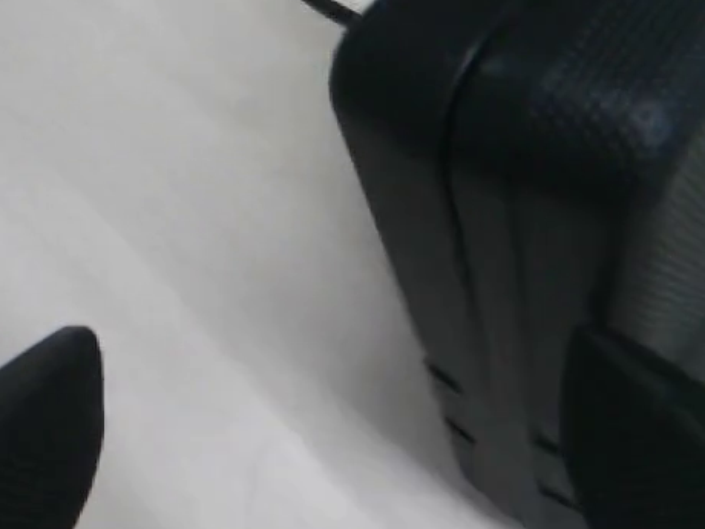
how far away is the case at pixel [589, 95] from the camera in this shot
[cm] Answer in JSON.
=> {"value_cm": 9.9}
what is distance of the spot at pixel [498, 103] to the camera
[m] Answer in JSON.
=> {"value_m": 0.103}
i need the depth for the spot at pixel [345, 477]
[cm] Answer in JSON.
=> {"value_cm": 29.2}
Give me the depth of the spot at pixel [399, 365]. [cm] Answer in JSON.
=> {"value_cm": 30.8}
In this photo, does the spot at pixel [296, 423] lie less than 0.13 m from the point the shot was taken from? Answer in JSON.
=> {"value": false}
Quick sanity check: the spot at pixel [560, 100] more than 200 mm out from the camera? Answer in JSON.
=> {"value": false}
